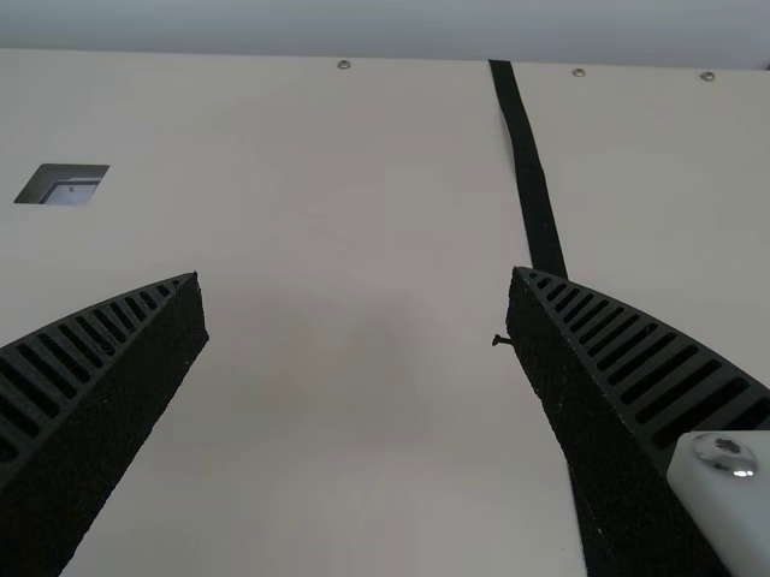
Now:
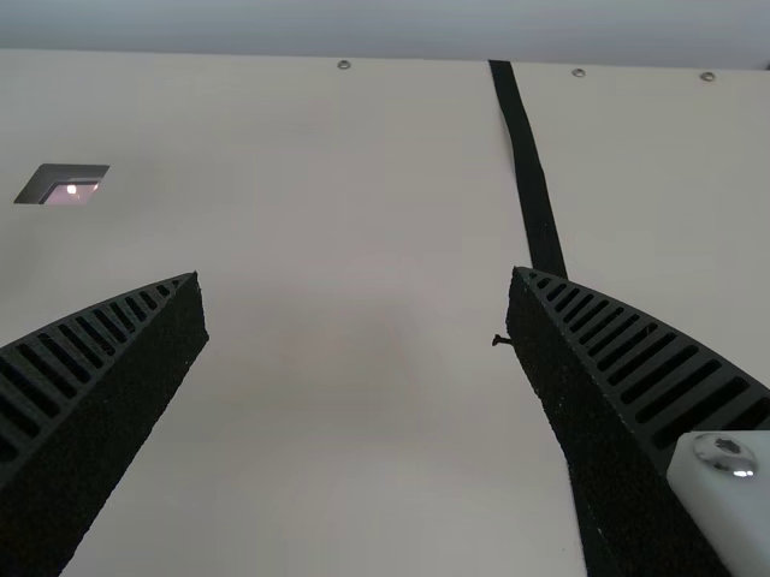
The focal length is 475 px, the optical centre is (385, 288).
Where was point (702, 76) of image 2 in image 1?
[702, 76]
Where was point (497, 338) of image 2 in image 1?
[497, 338]
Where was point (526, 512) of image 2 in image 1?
[526, 513]
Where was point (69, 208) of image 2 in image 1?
[68, 208]
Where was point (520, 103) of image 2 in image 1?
[520, 104]
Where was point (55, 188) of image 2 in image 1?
[56, 187]
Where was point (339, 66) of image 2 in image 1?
[339, 66]
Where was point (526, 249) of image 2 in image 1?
[526, 249]
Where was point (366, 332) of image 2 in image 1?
[366, 333]
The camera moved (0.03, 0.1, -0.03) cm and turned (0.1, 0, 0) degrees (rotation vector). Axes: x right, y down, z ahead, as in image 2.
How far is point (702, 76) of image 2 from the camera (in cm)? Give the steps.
Same point in image 1: (702, 76)
Lens distortion: small
With the camera's turn undone = (702, 76) rotated by (-0.1, 0, 0) degrees = (702, 77)
Disparity in y = 77 - 76 = 1 px, too small to triangulate
Depth ≈ 52.6 cm
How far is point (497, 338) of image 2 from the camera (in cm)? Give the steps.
Same point in image 1: (497, 338)
Lens distortion: small
With the camera's turn undone = (497, 338) rotated by (-0.1, 0, 0) degrees = (497, 339)
Disparity in y = 339 - 338 = 1 px, too small to triangulate
Depth ≈ 31.6 cm
